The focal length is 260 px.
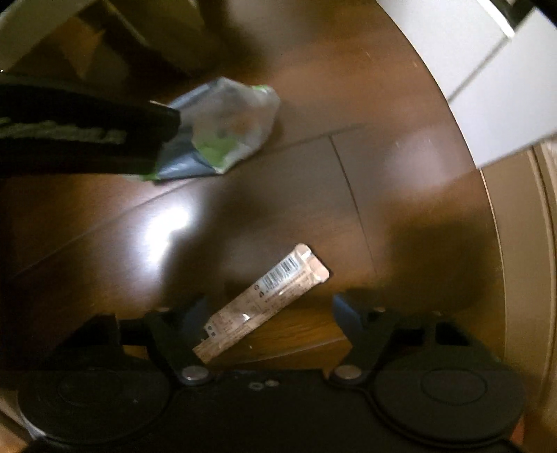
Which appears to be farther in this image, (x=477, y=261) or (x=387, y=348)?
(x=477, y=261)

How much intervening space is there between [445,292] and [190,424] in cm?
19.1

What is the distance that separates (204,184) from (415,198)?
0.504 ft

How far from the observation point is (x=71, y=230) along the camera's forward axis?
194 millimetres

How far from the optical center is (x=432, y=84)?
6.58 inches

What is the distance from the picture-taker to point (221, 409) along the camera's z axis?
0.146ft

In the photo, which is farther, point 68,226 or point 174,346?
point 68,226

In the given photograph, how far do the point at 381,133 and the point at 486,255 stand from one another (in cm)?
13.0

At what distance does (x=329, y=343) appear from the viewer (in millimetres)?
171

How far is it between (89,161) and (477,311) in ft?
0.880

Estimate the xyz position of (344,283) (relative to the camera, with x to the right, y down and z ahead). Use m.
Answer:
(0.045, 0.031, 0.172)

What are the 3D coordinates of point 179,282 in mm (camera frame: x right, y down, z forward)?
(-73, 33, 181)

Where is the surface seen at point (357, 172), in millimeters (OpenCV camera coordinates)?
(56, -46, 174)

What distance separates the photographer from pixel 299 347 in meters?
0.173

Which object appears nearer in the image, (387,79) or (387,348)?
(387,348)

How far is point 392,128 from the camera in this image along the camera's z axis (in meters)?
0.173

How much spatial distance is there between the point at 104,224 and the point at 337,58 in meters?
0.245

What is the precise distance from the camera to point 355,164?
0.573 ft

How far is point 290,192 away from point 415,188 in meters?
0.093

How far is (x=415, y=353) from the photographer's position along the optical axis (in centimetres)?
6.0

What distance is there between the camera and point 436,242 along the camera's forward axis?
16.6 cm
